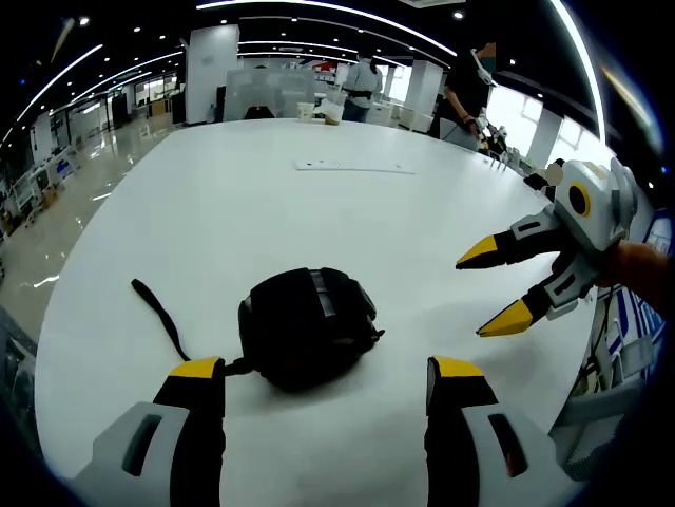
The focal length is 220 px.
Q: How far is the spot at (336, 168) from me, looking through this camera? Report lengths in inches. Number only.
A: 18.1
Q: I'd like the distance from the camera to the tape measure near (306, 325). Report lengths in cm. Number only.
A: 10.9
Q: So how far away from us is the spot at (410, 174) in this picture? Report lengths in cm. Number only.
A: 51.1
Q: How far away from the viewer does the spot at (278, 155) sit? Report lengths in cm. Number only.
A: 47.7
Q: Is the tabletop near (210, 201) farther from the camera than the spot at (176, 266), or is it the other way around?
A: tabletop near (210, 201)
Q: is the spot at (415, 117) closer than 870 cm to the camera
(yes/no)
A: yes
